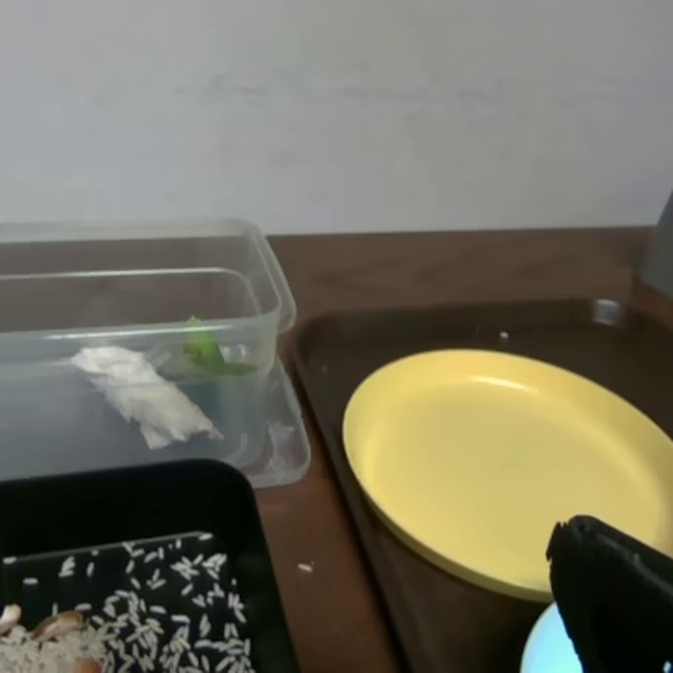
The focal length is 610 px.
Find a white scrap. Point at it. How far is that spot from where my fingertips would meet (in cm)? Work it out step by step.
Where the fingertips would meet: at (267, 552), depth ≈ 9.5 cm
White scrap: at (146, 399), depth ≈ 29.3 cm
Forward = object depth - fingertip depth = 29.3 - 9.5 = 19.8 cm
Right of the fingertips ≈ -6.0 cm
Down from the fingertips ≈ -0.4 cm
Total distance = sqrt(forward^2 + right^2 + down^2) = sqrt(19.8^2 + (-6.0)^2 + (-0.4)^2) = 20.7 cm
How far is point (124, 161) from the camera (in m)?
0.56
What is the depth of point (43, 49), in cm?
50.0
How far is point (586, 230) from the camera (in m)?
0.68
